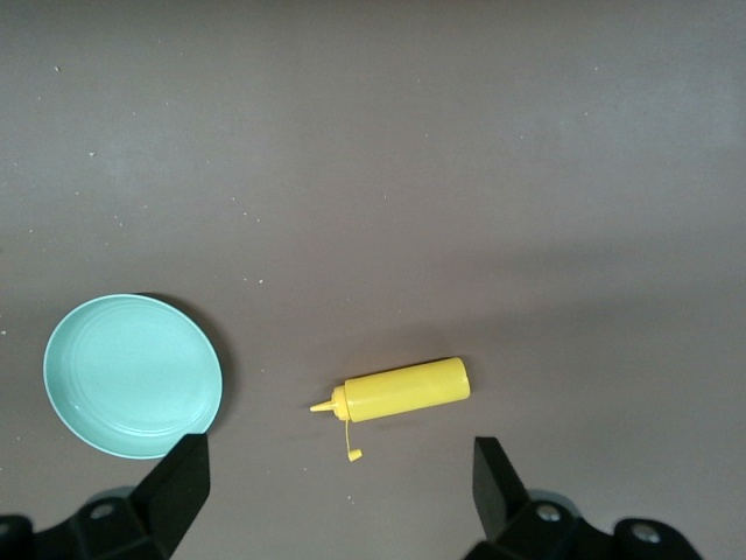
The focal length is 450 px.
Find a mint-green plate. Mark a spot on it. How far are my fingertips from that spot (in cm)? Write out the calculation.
Where the fingertips would meet: pixel (346, 446), depth ≈ 16.4 cm
Mint-green plate: pixel (133, 379), depth ≈ 52.6 cm
Ahead = object depth - fingertip depth = 52.6 - 16.4 = 36.2 cm
Right of the fingertips ≈ -27.4 cm
Down from the fingertips ≈ 5.5 cm
Straight-line distance = √(ahead² + right² + down²) = √(36.2² + (-27.4)² + 5.5²) = 45.7 cm
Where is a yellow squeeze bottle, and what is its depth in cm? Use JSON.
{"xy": [423, 385], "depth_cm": 49.7}
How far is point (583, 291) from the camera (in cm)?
52.2
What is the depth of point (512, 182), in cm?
49.7
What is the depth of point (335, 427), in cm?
55.0
